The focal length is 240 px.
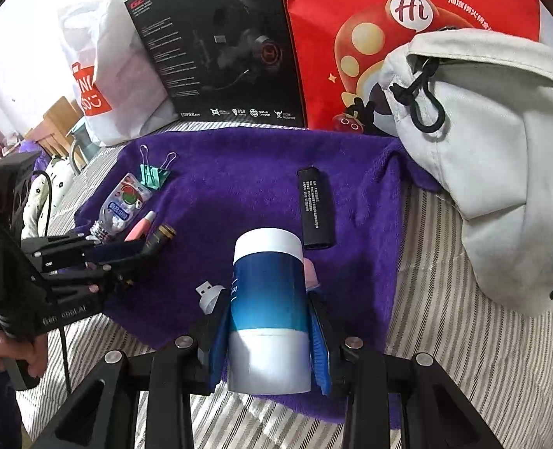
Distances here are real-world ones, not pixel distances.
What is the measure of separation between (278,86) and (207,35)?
0.10 meters

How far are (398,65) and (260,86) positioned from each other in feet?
0.56

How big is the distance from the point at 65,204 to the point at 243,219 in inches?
15.37

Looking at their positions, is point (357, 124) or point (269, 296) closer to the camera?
point (269, 296)

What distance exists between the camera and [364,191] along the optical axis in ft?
0.62

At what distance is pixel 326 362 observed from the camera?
70 mm

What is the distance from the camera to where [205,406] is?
0.427 ft

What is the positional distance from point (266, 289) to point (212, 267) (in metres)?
0.10

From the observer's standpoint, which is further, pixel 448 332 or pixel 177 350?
pixel 448 332

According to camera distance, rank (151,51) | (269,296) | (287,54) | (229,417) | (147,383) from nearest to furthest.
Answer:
(147,383)
(269,296)
(229,417)
(287,54)
(151,51)

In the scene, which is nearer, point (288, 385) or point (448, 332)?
point (288, 385)

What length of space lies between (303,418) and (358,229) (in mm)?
145

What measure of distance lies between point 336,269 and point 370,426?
0.13 metres

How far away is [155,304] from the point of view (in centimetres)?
17.7

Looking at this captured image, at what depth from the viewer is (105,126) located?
30.1 centimetres

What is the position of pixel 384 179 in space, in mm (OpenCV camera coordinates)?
(86, -36, 176)

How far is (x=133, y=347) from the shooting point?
16.3 cm

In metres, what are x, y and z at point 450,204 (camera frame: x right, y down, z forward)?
(0.165, -0.021, 0.182)

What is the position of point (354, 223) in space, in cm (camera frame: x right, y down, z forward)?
(6.2, -0.1, 18.3)

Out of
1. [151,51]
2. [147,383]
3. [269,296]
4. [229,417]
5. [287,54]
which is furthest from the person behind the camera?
[151,51]

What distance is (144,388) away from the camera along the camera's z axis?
5.9cm

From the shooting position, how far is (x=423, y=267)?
6.29 inches

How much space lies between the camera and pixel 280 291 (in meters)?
0.09
